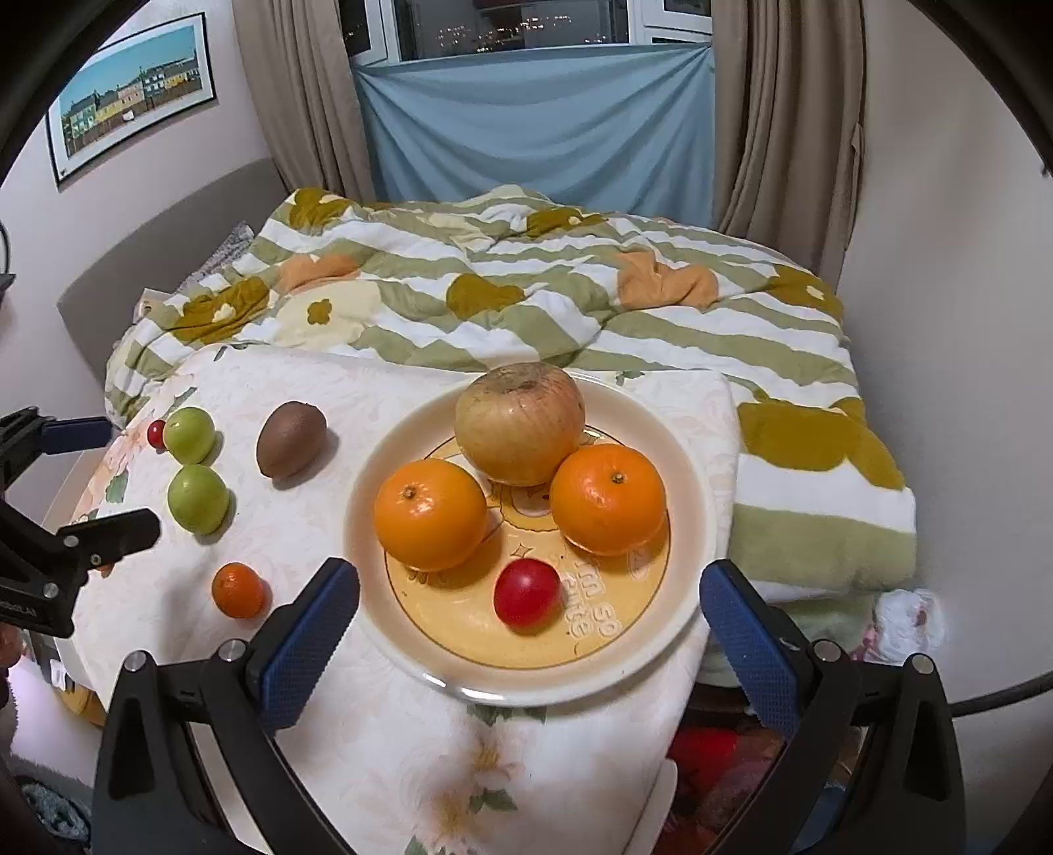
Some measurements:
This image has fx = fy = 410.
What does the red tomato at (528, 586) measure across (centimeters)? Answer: I'd estimate 3.0 centimeters.
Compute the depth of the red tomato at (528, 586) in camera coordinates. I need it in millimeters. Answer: That's 174 millimeters.
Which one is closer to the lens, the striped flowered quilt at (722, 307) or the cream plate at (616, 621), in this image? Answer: The cream plate is in front.
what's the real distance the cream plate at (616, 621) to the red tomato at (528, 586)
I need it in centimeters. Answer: That's roughly 5.0 centimeters.
